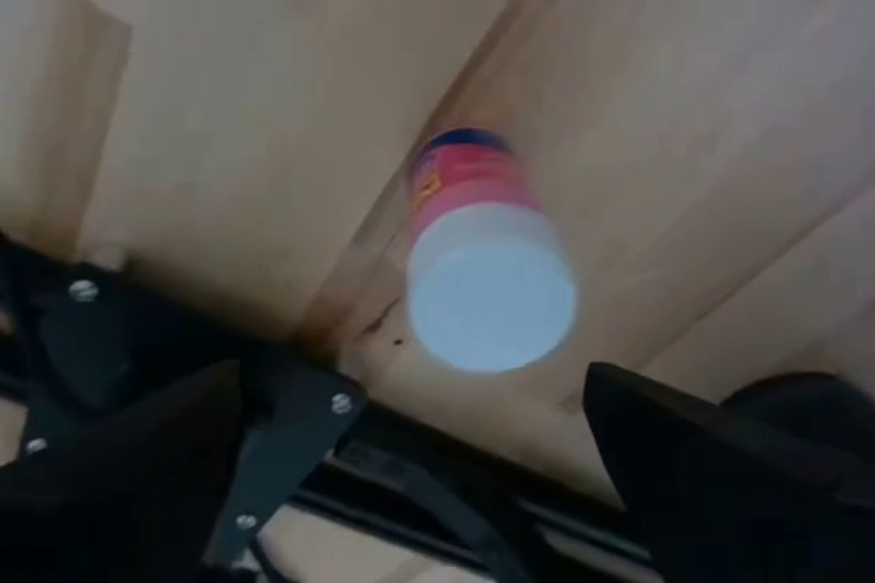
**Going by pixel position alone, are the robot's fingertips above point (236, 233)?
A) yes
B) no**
B

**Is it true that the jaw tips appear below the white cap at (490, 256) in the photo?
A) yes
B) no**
A

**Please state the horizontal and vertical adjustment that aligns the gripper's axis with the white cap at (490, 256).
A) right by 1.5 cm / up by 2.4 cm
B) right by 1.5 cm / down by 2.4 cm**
A

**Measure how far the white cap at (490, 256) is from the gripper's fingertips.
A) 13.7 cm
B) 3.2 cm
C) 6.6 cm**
B

